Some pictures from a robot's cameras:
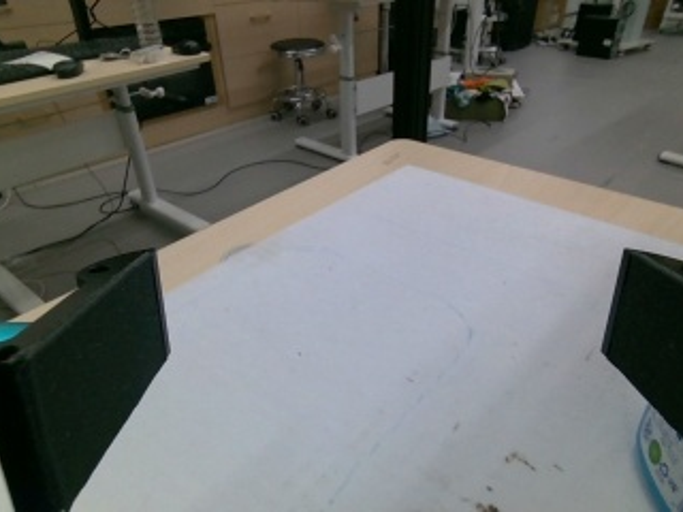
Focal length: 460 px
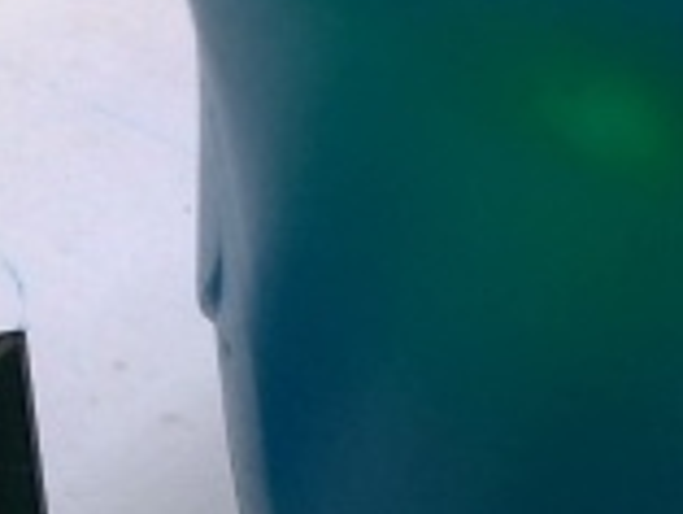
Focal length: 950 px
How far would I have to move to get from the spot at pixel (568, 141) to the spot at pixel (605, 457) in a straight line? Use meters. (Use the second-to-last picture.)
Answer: 2.59
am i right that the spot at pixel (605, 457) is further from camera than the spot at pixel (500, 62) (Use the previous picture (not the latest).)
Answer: no
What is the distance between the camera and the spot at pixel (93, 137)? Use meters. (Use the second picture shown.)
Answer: 0.31
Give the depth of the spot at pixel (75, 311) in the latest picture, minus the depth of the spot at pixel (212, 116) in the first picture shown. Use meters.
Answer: -2.47
